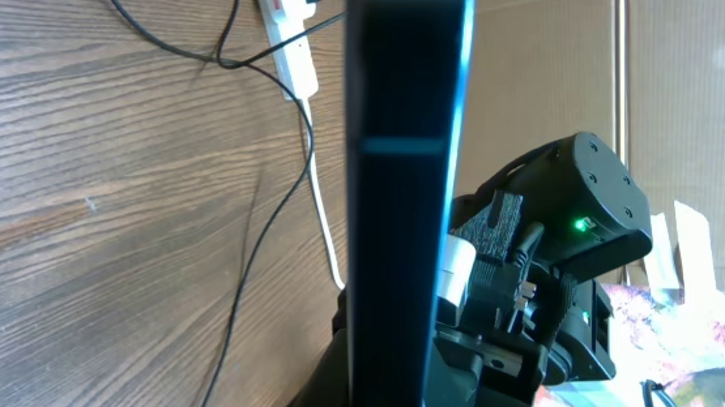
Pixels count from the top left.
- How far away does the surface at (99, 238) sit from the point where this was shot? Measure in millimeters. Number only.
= 380
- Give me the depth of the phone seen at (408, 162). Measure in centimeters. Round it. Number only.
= 4
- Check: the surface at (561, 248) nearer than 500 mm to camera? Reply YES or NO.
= YES
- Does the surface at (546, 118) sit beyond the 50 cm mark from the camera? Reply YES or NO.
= YES
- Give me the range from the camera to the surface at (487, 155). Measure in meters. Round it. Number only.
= 0.95
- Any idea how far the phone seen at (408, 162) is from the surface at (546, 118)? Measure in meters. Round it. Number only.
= 0.92
